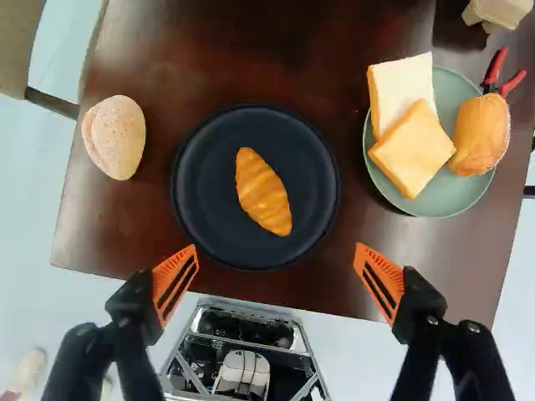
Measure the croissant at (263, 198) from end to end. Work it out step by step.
True span ~ 14.2 cm
Endpoints: (239, 149), (282, 235)
Span in pixels = sqrt((282 - 239)**2 + (235 - 149)**2) = 96 px
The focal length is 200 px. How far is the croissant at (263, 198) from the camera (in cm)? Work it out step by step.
Distance = focal length * true span / span in pixels = 200 * 14.2 / 96 = 29.6 cm
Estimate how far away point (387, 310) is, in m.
0.128
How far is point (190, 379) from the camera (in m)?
0.582
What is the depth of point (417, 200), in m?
0.345
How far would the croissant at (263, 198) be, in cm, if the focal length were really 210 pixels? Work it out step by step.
Distance = focal length * true span / span in pixels = 210 * 14.2 / 96 = 31.1 cm
